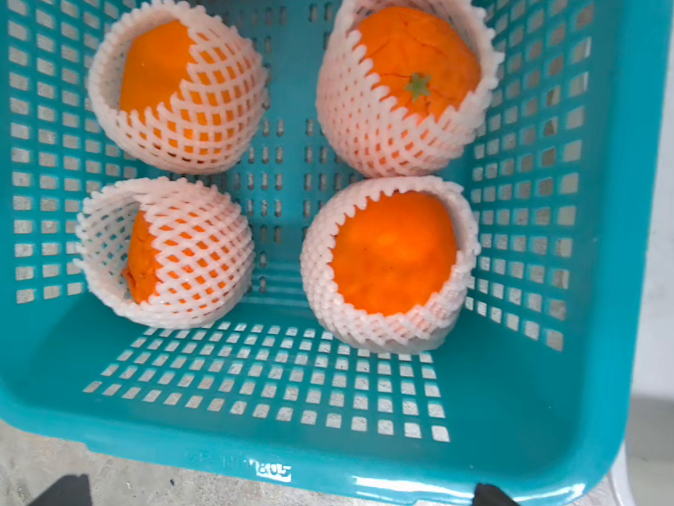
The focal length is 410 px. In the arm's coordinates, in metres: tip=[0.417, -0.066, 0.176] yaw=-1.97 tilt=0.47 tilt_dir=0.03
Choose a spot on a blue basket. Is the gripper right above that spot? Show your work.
Blue basket: at (348, 474)
Where the gripper would land: (333, 350)
Offset right in the image ≈ 0.011 m
Offset up in the image ≈ -0.027 m
Image right, in the arm's axes = (cos(yaw), sin(yaw)) = (cos(-1.97), sin(-1.97)) = (-0.389, -0.921)
Image up, in the arm's axes = (-sin(yaw), cos(yaw)) = (0.921, -0.389)
Move = offset right × image right + offset up × image up = 0.011 × (-0.389, -0.921) + (-0.027) × (0.921, -0.389) = (-0.029, 0.000) m
Goal = tip + move = (0.417, -0.066) + (-0.029, 0.000) = (0.388, -0.066) m
Length of the move = √((-0.029)² + 0.000²) = 0.029 m
Lined up (within 0.02 m)? 0.029 ≥ 0.02, so no
